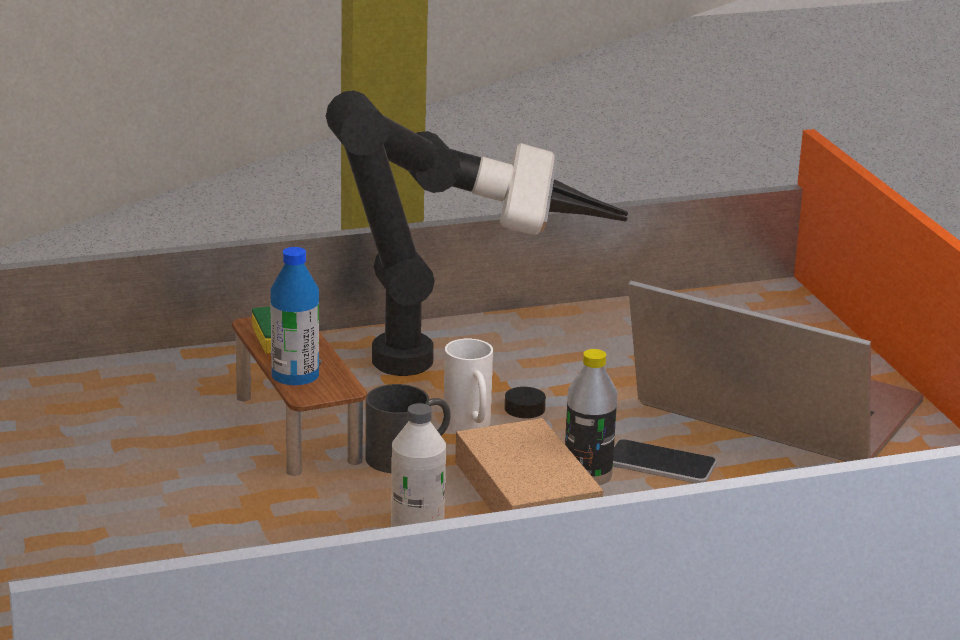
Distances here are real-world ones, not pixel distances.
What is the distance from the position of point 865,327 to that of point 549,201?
21.00 inches

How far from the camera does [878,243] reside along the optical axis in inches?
125.04

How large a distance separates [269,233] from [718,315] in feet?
10.18

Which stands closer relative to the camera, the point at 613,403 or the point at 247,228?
the point at 613,403

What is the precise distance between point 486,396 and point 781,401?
1.321ft

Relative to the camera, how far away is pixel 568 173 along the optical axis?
6.29 meters

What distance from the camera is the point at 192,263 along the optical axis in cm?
311.6

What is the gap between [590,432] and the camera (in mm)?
2794

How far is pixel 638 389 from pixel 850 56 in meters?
4.57

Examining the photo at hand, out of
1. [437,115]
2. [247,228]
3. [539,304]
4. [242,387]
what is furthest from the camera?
[437,115]

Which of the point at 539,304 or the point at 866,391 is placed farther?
the point at 539,304

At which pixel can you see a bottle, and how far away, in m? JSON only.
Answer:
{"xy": [294, 322], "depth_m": 2.783}

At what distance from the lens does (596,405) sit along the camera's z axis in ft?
9.11

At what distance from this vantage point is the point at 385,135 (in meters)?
2.93

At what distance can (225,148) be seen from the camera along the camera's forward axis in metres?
6.19

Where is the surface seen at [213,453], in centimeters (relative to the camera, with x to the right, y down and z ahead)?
(-36.1, 18.1, 288.0)

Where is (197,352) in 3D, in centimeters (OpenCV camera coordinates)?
(-41.9, 4.8, 315.3)

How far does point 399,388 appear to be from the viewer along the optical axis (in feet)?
9.45
